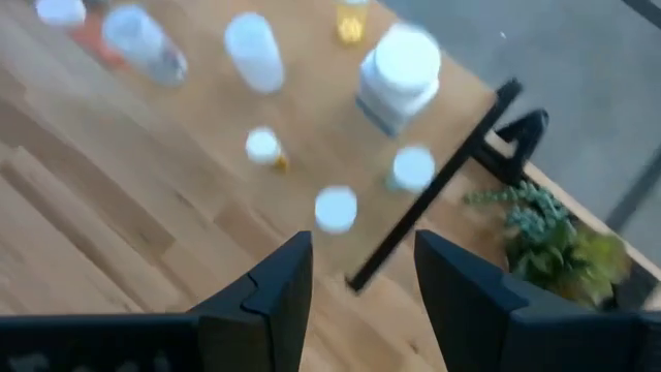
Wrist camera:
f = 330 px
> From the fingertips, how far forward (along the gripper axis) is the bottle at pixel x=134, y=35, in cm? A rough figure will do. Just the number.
15
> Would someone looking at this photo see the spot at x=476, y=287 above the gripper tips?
no
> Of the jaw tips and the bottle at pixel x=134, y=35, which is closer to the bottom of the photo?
the jaw tips
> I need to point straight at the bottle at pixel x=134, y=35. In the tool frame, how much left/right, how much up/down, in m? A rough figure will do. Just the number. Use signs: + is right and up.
-0.15, 0.07
